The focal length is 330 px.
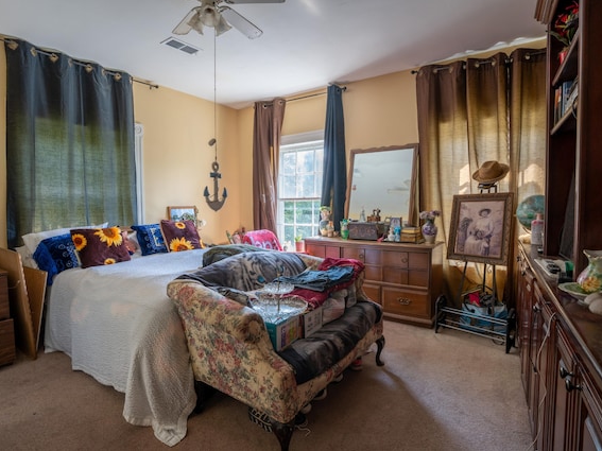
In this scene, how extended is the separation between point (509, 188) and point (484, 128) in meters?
0.63

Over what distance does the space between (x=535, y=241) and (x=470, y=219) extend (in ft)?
3.10

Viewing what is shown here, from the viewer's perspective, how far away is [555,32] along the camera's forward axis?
74.7 inches

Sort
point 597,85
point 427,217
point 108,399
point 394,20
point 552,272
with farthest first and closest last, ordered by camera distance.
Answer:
point 427,217 > point 394,20 > point 108,399 > point 552,272 > point 597,85

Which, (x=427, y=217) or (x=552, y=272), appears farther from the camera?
(x=427, y=217)

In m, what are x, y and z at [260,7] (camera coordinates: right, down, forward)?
(-0.29, -1.59, 2.40)

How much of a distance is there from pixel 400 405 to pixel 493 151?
2.51 metres

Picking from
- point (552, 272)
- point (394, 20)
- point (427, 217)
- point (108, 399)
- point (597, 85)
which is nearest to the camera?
point (597, 85)

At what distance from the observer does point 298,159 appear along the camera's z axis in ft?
15.0

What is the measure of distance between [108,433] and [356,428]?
1313 millimetres

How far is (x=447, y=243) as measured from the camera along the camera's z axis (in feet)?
10.5

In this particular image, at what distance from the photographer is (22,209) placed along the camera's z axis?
9.39 feet

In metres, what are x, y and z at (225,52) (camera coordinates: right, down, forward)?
(-0.72, -1.65, 3.15)

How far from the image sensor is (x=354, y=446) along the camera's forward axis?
165 cm

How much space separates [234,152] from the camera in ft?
16.6

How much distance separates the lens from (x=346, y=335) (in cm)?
195

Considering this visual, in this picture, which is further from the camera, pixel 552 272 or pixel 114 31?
pixel 114 31

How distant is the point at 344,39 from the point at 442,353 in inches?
110

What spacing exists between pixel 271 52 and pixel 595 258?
9.76 feet

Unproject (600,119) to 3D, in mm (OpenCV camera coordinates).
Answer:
(1086, -385, 1207)

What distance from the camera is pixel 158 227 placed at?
350cm

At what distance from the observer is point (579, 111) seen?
124 centimetres

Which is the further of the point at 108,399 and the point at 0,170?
the point at 0,170
